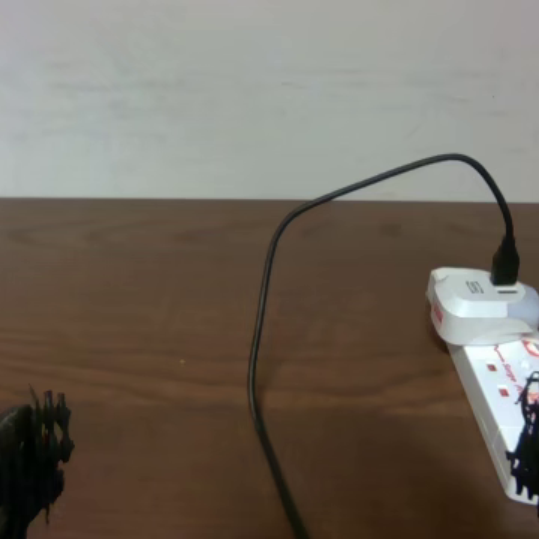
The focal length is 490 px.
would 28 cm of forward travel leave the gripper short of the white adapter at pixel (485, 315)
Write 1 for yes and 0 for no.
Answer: 0
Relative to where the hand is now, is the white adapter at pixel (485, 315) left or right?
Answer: Hmm, right.
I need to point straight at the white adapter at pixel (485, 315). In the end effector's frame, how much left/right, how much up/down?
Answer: Shift 13.8 cm to the right and 9.3 cm down.
